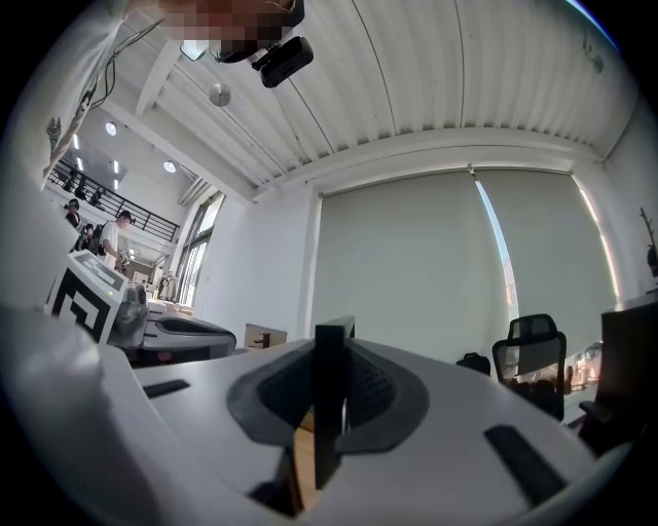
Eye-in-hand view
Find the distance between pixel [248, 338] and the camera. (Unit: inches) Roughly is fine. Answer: About 61 inches.
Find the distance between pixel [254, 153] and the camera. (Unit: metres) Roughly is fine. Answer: About 1.72 metres.
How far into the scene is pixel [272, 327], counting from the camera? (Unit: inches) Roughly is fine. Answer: About 57 inches.
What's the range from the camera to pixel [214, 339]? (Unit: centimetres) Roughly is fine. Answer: About 13 centimetres.
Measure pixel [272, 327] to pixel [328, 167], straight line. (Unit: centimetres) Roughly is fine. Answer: About 189 centimetres.
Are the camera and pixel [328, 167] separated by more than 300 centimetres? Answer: No.
